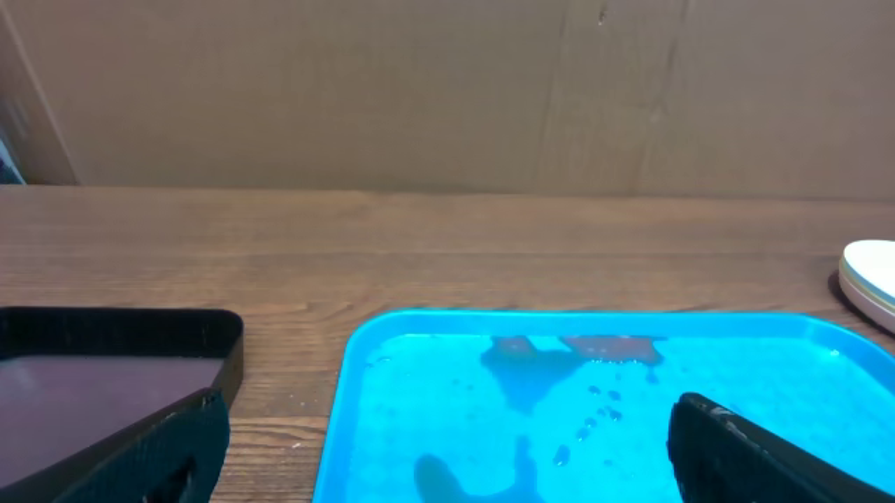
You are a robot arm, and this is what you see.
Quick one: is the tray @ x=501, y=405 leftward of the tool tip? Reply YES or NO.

NO

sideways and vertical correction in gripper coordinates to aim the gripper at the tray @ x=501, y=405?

right 3.6 centimeters / down 15.2 centimeters

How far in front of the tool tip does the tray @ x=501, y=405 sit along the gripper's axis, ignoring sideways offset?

15.6 centimeters

